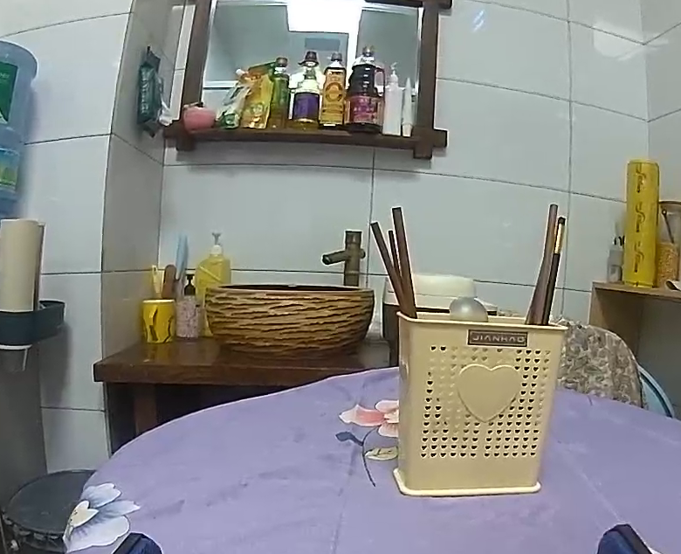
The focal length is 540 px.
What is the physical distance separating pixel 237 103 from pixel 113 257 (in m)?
0.532

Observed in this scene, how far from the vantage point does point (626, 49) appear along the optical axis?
1.521 m

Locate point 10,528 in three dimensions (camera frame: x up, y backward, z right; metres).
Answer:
(-0.422, -0.770, -0.624)

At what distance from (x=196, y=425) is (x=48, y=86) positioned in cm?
91.0

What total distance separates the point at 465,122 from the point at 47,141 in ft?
3.647

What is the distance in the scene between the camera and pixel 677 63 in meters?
1.339

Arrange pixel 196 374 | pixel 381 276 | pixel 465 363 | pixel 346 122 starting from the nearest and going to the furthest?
pixel 465 363, pixel 196 374, pixel 346 122, pixel 381 276

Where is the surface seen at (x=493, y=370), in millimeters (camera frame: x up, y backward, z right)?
(-75, -428, 127)

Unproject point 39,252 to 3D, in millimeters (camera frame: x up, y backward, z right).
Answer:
(70, -891, -559)

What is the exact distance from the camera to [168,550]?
1.048ft

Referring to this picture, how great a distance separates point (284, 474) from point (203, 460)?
0.089 metres

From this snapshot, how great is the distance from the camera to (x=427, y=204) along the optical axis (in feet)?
4.935

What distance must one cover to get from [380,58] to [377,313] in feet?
2.468

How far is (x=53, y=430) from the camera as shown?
106.0 cm

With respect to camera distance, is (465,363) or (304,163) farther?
(304,163)

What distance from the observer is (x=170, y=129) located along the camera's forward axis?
1.420 meters

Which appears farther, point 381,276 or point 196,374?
point 381,276

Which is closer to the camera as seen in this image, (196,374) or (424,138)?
(196,374)

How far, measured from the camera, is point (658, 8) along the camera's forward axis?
141.2 cm

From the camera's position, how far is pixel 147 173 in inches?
52.24

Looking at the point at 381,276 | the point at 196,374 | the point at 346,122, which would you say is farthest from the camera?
the point at 381,276

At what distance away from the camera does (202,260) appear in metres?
1.410

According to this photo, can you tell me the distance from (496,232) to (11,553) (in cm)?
145.7
